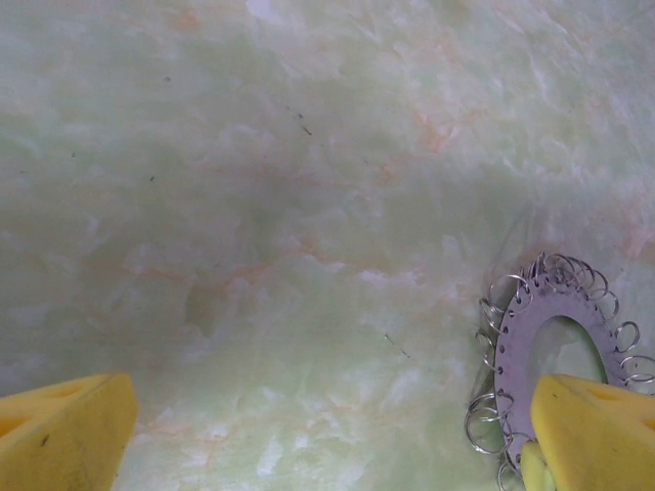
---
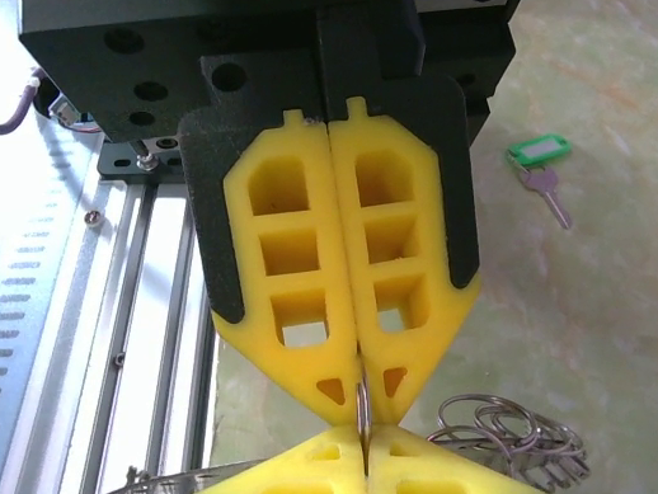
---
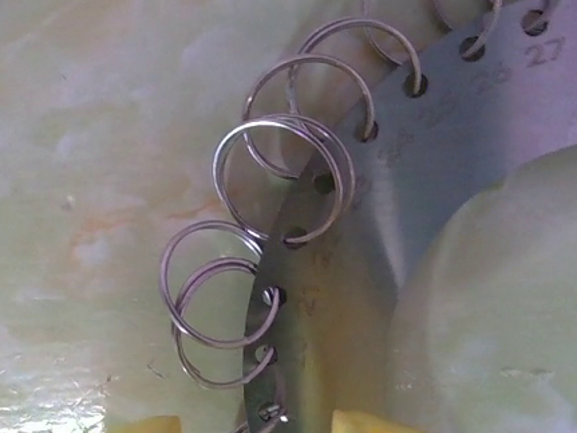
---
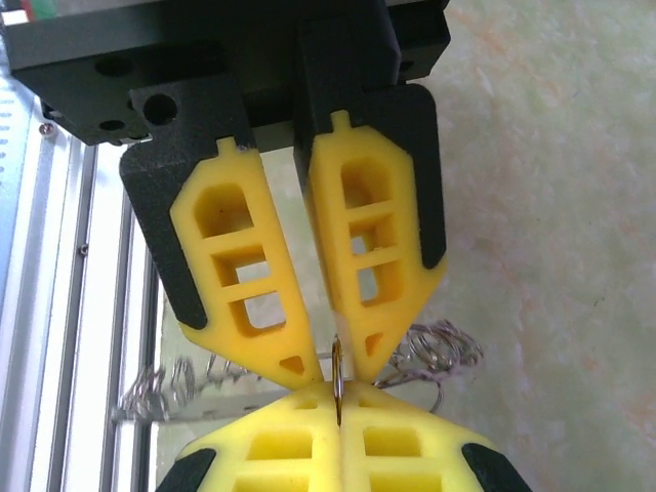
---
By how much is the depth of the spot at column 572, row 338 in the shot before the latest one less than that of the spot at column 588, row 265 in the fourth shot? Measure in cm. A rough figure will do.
21 cm.

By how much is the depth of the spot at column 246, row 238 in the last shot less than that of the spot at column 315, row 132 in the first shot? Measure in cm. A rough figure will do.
12 cm.

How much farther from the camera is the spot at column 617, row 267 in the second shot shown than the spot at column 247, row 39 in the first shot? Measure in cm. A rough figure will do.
9 cm.

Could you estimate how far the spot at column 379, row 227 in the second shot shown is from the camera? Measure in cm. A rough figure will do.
9 cm.

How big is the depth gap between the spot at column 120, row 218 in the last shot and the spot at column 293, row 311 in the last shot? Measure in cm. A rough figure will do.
20 cm.

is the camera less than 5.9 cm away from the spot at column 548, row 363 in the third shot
Nope.

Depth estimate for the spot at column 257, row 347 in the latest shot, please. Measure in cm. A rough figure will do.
9 cm.

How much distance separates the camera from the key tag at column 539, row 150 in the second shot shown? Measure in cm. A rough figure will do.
33 cm.

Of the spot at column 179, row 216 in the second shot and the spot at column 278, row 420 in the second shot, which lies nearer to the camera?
The spot at column 278, row 420 in the second shot.

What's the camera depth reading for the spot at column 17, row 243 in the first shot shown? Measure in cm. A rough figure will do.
14 cm.

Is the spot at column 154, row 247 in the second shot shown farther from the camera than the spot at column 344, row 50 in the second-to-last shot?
Yep.

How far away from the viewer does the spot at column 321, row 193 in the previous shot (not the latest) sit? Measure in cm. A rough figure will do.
10 cm.

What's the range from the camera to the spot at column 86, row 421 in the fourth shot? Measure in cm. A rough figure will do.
25 cm.

